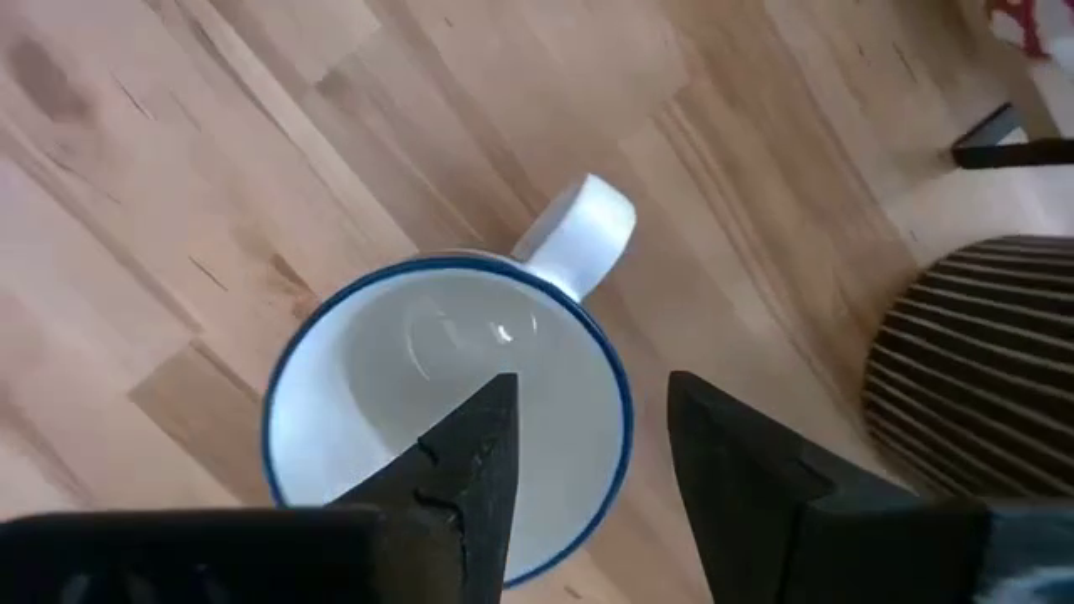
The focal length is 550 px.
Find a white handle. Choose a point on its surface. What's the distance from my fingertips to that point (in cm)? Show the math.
Where the fingertips would meet: at (600, 398), depth ≈ 10.9 cm
White handle: at (568, 250), depth ≈ 12.9 cm
Forward = object depth - fingertip depth = 12.9 - 10.9 = 2.0 cm
Right of the fingertips ≈ -0.6 cm
Down from the fingertips ≈ -3.1 cm
Straight-line distance = sqrt(forward^2 + right^2 + down^2) = sqrt(2.0^2 + (-0.6)^2 + (-3.1)^2) = 3.7 cm
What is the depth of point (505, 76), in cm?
21.0
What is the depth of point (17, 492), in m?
0.23
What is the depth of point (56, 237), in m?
0.21
